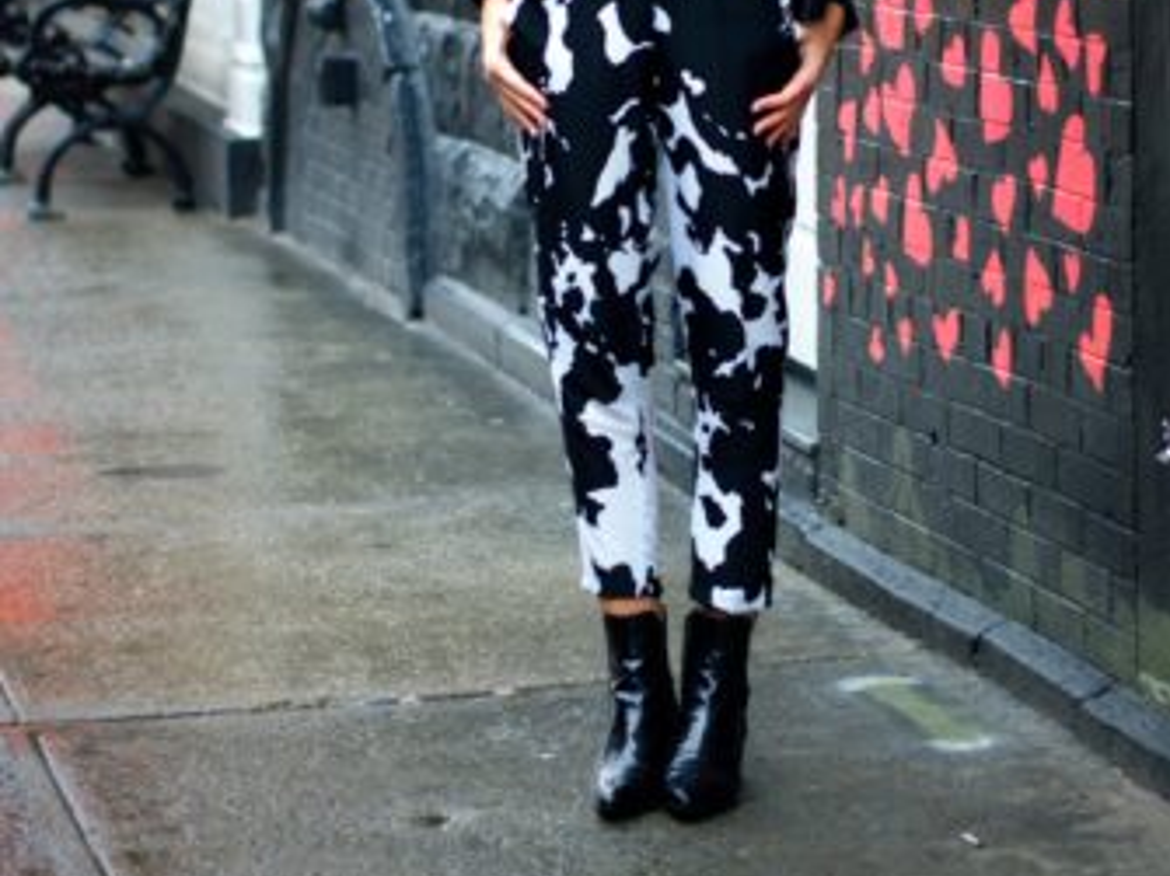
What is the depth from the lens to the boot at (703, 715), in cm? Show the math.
Opposite edges: (725, 615), (696, 822)
Actual size across the line of sight ≈ 24.6 cm
Apparent size = √((725 - 696)² + (822 - 615)²) = 209 px
Focal length ≈ 4170 px
Depth = focal length · actual size / apparent size = 4170 · 24.6 / 209 = 490.8 cm
